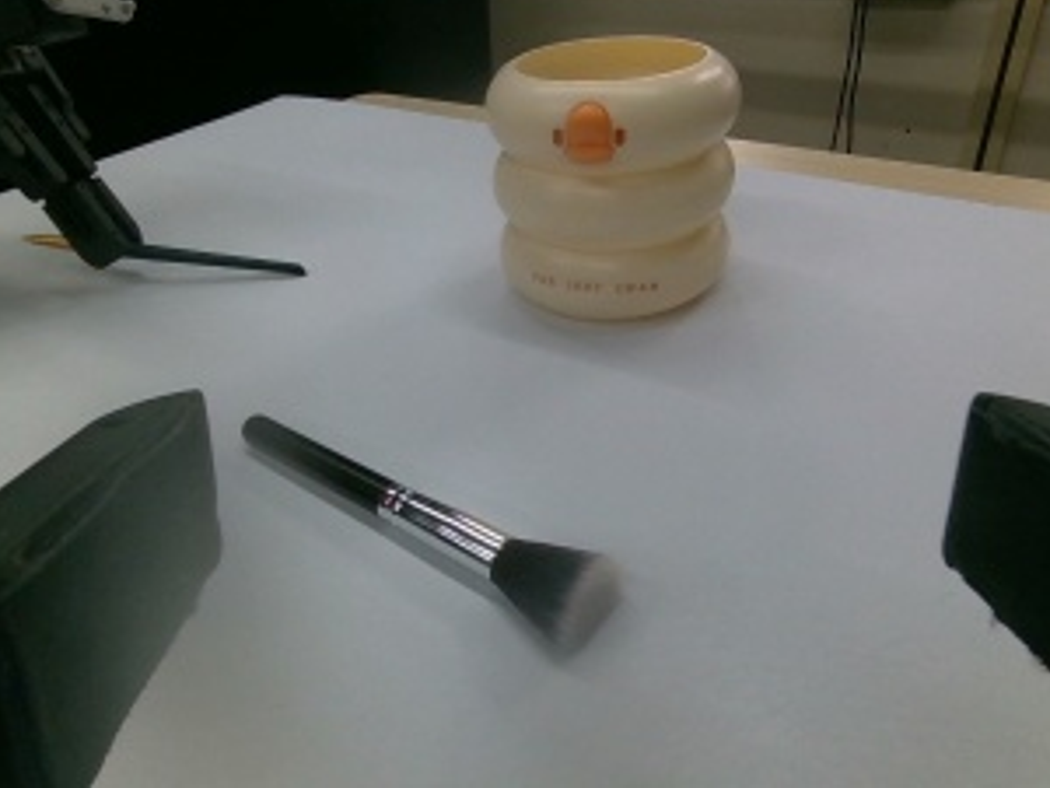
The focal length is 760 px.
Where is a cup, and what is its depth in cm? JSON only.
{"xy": [610, 110], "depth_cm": 26.8}
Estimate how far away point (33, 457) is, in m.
0.28
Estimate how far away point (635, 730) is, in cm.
17.4
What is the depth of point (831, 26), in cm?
135.5
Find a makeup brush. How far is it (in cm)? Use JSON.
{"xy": [554, 583], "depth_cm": 19.2}
